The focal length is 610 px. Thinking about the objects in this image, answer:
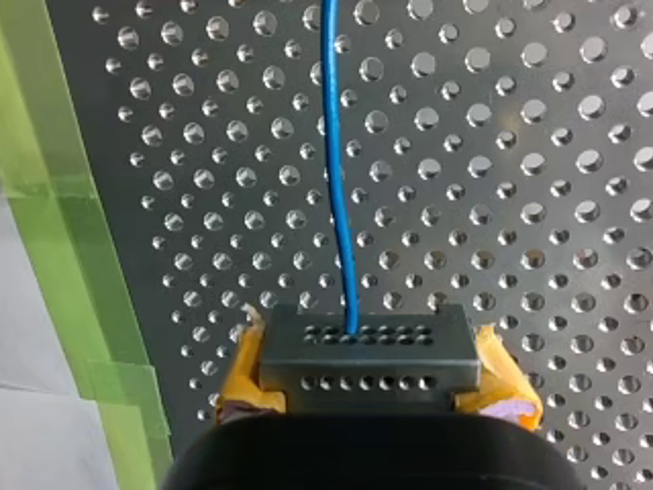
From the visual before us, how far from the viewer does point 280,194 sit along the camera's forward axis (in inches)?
10.57

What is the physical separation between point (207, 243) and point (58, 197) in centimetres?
7.6

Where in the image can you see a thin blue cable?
(337, 154)

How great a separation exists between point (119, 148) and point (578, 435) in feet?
0.807

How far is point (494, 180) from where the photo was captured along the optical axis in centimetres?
24.1

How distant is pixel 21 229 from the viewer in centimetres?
31.4

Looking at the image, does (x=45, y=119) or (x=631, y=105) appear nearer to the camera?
(x=631, y=105)

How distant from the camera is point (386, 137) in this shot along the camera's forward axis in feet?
0.807

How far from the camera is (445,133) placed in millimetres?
239

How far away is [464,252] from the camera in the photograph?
0.841ft

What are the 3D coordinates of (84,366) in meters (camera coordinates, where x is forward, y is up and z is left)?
(0.342, -0.066, 0.132)

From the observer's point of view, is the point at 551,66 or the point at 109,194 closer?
the point at 551,66

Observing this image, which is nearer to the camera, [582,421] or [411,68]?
[411,68]

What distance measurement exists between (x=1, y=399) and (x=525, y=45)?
34.5 centimetres

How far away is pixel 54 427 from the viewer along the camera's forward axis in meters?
0.371

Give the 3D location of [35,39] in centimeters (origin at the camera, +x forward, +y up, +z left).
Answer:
(27.0, 8.7, 12.3)

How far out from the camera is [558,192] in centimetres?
23.8

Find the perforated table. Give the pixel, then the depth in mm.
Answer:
(639, 205), 233 mm

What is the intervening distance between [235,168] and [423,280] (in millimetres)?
95
